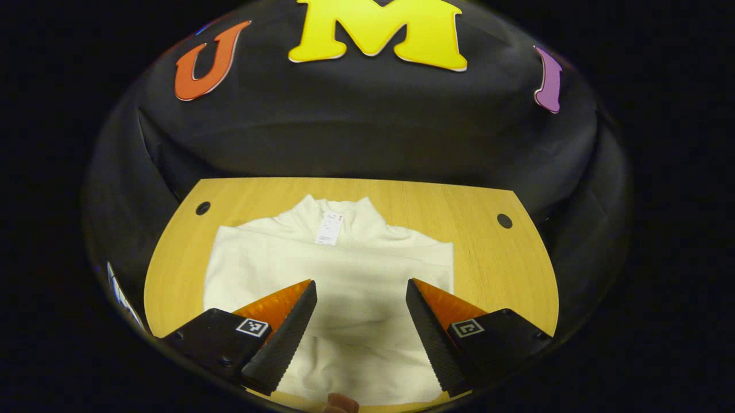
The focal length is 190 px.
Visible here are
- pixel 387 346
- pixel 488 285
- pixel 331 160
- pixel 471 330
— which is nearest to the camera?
pixel 471 330

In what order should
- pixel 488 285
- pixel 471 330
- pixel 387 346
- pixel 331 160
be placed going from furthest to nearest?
pixel 331 160 → pixel 488 285 → pixel 387 346 → pixel 471 330

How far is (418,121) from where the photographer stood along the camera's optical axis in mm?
300

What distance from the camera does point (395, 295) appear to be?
0.255 m

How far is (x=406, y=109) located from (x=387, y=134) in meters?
0.069

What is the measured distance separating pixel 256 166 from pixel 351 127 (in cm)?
26.4

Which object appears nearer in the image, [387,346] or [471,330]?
[471,330]

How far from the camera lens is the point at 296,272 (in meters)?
0.271

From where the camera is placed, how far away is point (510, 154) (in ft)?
1.095

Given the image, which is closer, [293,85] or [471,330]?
[471,330]

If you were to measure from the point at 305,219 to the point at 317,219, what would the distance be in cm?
2.6

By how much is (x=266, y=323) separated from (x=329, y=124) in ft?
1.132

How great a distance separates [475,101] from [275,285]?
0.523 meters

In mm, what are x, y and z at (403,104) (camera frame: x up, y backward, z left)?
(216, -272, -67)

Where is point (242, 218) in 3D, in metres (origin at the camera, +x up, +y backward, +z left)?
(-0.022, -0.370, 0.298)

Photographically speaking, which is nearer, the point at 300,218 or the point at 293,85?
the point at 293,85

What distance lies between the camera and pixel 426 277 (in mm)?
275

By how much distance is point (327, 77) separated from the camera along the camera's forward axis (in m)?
0.227

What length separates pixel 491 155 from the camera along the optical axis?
34.7 cm

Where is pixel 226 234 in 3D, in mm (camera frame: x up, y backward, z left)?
(-57, -302, 294)

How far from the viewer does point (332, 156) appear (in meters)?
0.370

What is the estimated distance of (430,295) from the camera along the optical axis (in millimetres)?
114

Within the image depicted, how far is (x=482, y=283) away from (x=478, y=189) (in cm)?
29.9
